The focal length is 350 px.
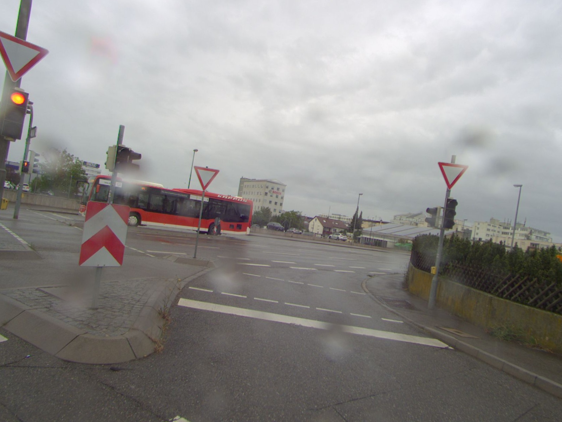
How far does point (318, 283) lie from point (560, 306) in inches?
257

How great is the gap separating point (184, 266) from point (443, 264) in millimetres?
8027

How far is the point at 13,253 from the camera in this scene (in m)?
7.63

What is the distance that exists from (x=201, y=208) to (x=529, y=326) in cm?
2443

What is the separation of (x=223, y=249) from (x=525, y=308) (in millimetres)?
13766

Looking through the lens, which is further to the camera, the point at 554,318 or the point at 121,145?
the point at 121,145

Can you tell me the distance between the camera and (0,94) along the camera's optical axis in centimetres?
625

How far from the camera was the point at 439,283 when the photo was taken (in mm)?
10271

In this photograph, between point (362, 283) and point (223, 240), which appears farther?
point (223, 240)

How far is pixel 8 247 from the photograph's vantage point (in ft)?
26.8

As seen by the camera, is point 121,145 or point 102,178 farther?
point 102,178

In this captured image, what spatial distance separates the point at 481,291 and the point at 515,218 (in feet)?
84.1

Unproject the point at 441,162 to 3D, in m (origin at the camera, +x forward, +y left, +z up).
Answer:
(9.80, -4.59, 1.33)

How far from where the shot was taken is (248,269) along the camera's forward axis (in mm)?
12312

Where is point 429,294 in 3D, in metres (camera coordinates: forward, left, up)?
(11.04, -4.81, -2.60)

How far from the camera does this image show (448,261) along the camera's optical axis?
10.2 metres

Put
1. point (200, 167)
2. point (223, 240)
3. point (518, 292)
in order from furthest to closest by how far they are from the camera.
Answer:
point (223, 240) > point (200, 167) > point (518, 292)

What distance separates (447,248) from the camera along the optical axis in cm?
1081

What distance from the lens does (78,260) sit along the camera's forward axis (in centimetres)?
864

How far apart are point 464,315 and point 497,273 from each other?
4.59ft

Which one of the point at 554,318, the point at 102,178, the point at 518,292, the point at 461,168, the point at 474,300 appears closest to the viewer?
the point at 554,318

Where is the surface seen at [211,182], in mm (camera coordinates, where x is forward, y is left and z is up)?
(11412, 2254, 895)

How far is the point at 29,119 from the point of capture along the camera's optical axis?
6540mm
